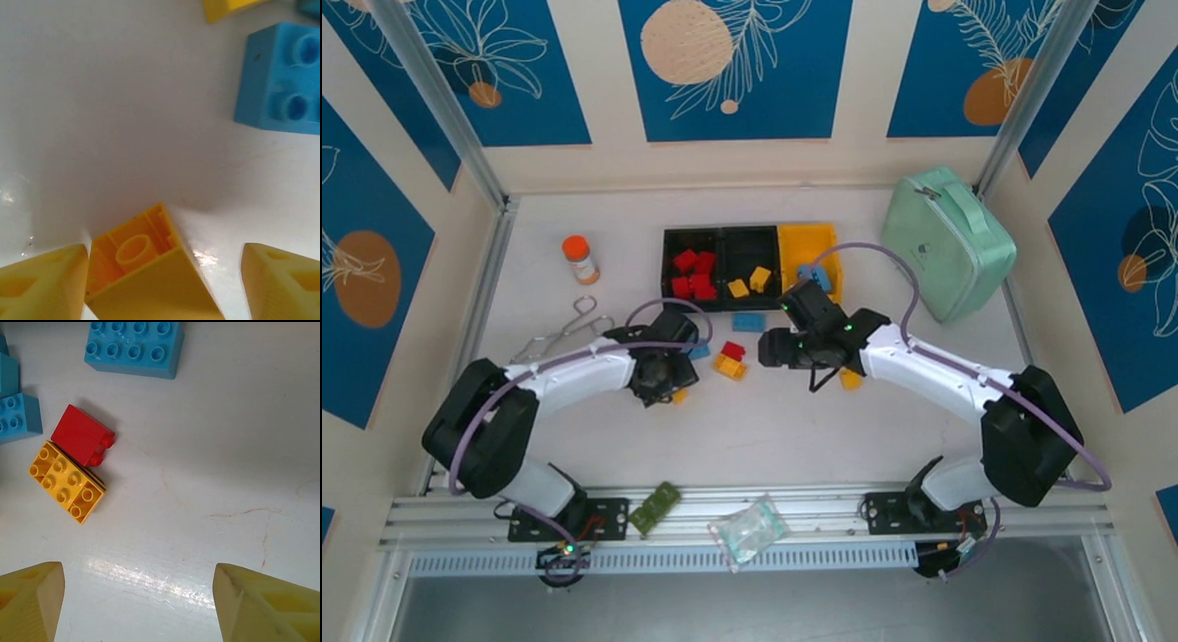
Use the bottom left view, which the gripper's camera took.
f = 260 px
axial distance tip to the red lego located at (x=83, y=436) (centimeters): 12
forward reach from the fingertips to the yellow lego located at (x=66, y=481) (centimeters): 10
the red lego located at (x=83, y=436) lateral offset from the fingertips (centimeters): left 4
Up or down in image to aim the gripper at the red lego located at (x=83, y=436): up
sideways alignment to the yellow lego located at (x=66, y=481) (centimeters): left 5
